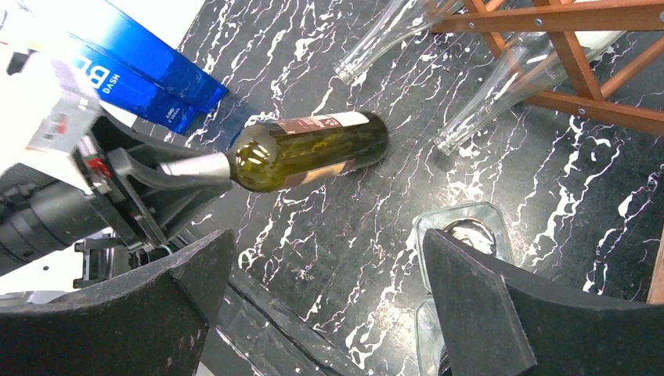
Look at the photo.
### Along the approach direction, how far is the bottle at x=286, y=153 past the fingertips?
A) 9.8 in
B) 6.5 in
B

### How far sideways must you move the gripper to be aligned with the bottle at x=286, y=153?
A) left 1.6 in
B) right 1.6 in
A

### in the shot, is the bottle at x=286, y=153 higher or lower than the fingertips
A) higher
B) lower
A

